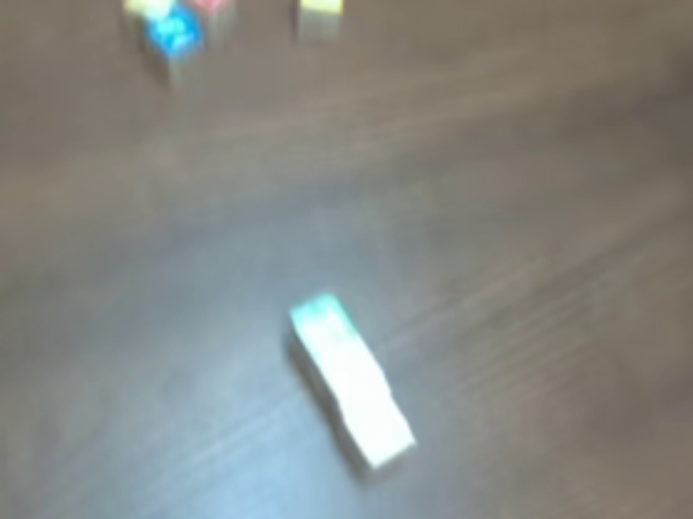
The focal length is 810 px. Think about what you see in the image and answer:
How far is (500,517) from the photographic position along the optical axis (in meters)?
0.464

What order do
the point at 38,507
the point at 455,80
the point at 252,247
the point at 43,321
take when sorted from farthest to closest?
the point at 455,80 > the point at 252,247 > the point at 43,321 > the point at 38,507

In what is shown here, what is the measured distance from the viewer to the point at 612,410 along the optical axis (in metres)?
0.502

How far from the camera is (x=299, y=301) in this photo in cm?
50.0

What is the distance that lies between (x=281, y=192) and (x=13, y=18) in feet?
0.774

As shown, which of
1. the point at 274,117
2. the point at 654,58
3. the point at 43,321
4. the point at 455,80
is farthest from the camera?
the point at 654,58

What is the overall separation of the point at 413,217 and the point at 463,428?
0.140m

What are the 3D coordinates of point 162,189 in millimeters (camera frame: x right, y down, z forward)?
(-120, -45, 518)

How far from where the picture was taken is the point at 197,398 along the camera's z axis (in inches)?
18.25

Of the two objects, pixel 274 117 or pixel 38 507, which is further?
pixel 274 117

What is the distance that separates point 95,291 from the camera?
480 millimetres

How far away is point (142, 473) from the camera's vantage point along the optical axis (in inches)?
17.36

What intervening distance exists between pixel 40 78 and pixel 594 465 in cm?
43.5

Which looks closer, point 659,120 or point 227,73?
point 227,73

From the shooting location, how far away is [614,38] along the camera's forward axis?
63.7cm

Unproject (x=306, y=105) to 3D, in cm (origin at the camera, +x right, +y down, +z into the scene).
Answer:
(-2.8, -10.9, 56.4)

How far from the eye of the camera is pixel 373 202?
0.538m

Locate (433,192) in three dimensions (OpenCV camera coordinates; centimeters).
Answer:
(5.8, -4.6, 54.9)

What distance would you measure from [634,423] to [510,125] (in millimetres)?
219

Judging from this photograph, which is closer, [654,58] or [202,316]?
[202,316]

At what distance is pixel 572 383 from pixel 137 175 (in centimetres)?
30.4

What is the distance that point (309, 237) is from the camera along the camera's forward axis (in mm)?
519

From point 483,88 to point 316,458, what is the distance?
297mm
